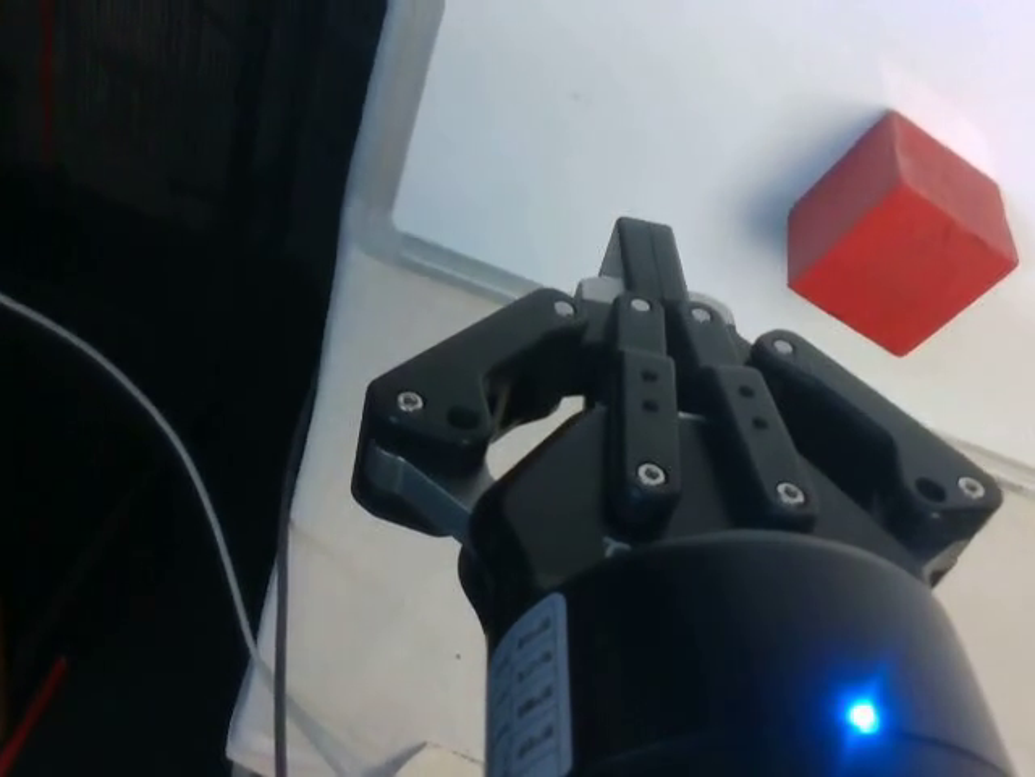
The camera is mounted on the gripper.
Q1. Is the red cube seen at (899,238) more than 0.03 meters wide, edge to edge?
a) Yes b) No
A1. a

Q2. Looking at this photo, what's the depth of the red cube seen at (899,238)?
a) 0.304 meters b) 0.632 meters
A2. a

